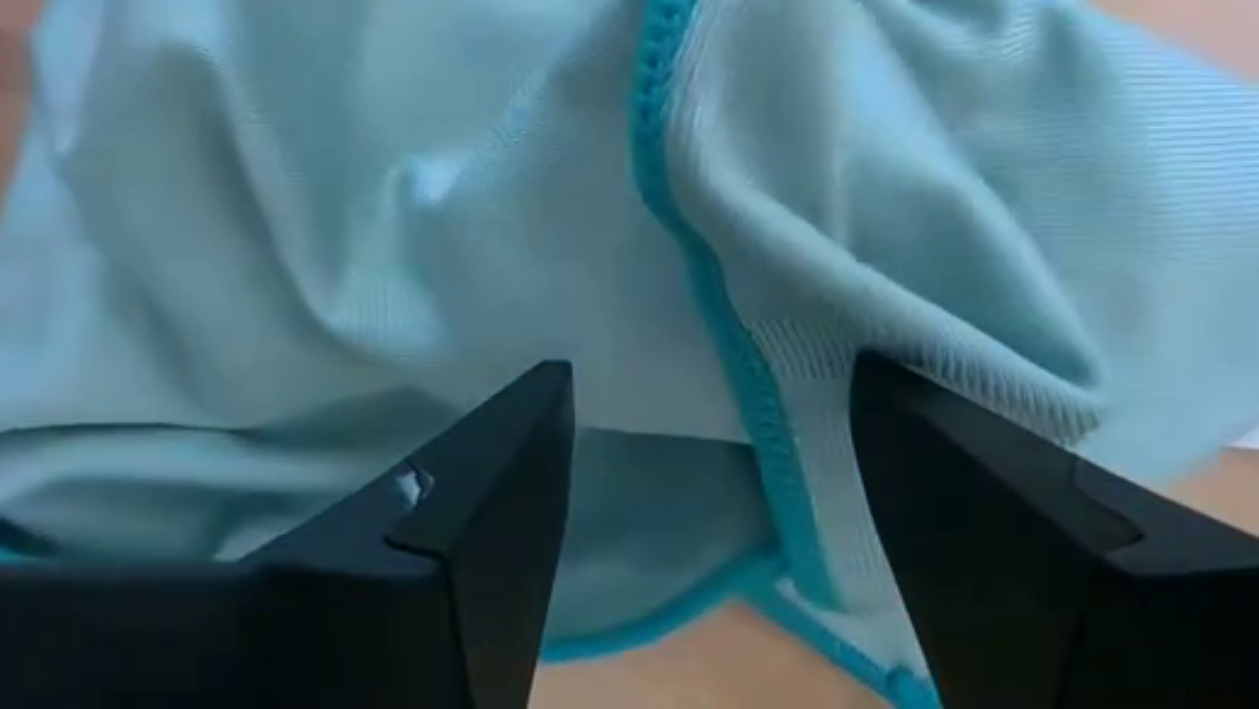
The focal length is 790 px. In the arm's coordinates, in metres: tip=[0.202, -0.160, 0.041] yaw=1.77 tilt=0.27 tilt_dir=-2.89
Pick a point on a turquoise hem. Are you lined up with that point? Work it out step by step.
Turquoise hem: pixel (699, 222)
Spot straight below the gripper: (733, 405)
Error right in the image ≈ -0.006 m
Error up in the image ≈ 0.026 m
Image right, in the arm's axes = (cos(yaw), sin(yaw)) = (cos(1.77), sin(1.77)) = (-0.198, 0.980)
Image up, in the arm's axes = (-sin(yaw), cos(yaw)) = (-0.980, -0.198)
Move = error right * image right + error up * image up = -0.006 * (-0.198, 0.980) + 0.026 * (-0.980, -0.198) = (-0.024, -0.011) m
New position = tip + move = (0.202, -0.160) + (-0.024, -0.011) = (0.178, -0.171) m
Length of the move = sqrt((-0.024)^2 + (-0.011)^2) = 0.026 m
Lined up (within 0.02 m)? 0.026 >= 0.02, so no
